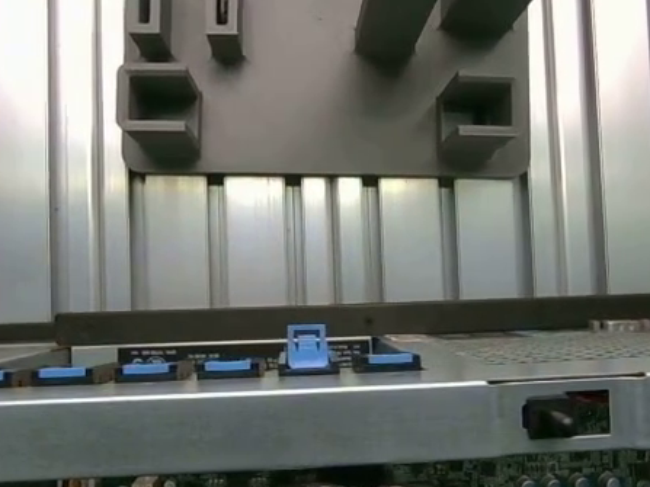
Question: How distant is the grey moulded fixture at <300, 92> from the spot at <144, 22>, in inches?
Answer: approx. 3.2in

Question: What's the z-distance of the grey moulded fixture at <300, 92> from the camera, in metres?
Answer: approx. 0.301m

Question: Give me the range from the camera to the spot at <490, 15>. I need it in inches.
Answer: approx. 11.6in

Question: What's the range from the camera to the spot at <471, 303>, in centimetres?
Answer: approx. 28.0cm

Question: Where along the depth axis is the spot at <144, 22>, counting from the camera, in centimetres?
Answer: approx. 28.1cm

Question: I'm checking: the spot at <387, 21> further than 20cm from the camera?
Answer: yep

